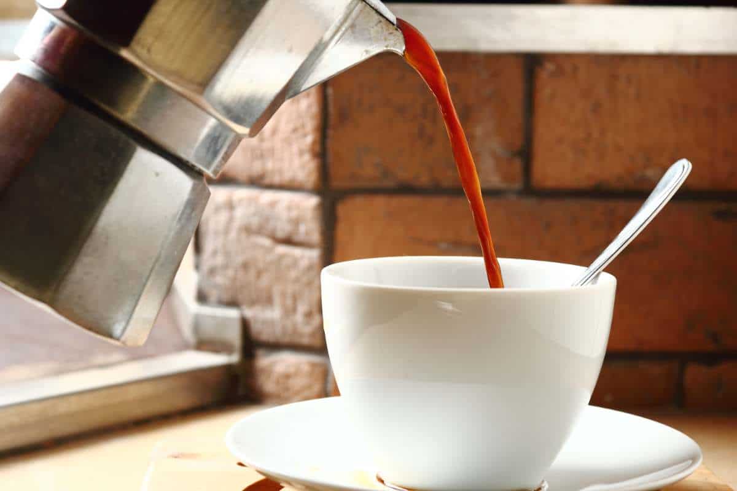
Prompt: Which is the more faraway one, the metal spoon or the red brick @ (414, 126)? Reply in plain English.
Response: When the metal spoon and the red brick @ (414, 126) are compared by camera distance, the farther is the red brick.

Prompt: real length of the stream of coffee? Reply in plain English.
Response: Measured end to end, the stream of coffee is approximately 0.10 m.

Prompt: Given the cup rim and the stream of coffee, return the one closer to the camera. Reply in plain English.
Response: Looking at the cup rim and the stream of coffee, the camera sits closer to the cup rim.

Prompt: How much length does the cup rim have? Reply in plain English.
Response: Measured end to end, the cup rim is approximately 0.10 m.

